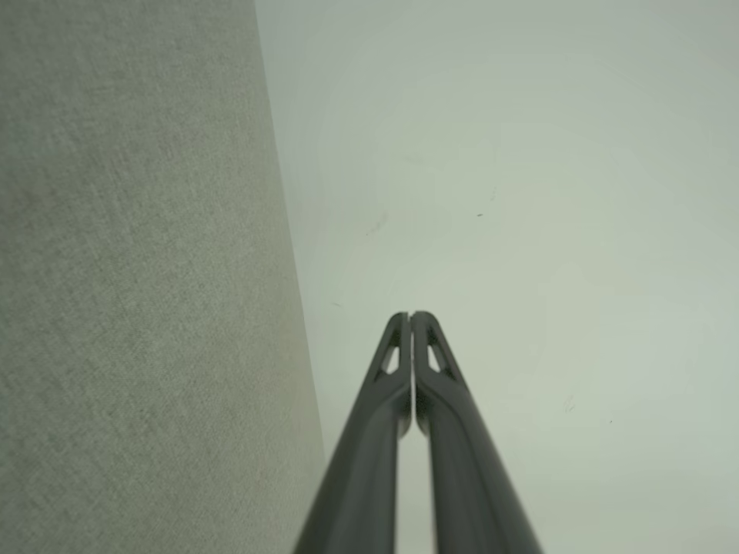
The extra depth of the spot at pixel x=568, y=470 over the spot at pixel x=40, y=411 is 53 cm.
Comparing how far the spot at pixel x=48, y=84 and the spot at pixel x=226, y=107 are from the camera, the nearer is the spot at pixel x=48, y=84.
For the spot at pixel x=125, y=325 versus the spot at pixel x=533, y=300, the deeper object is the spot at pixel x=533, y=300.
The distance from the spot at pixel x=48, y=84 to the spot at pixel x=40, y=411 is 11 cm.
Straight-line distance, the spot at pixel x=14, y=282 to the spot at pixel x=226, y=107: 17 cm.
The spot at pixel x=14, y=282 appears at a camera distance of 13 cm.
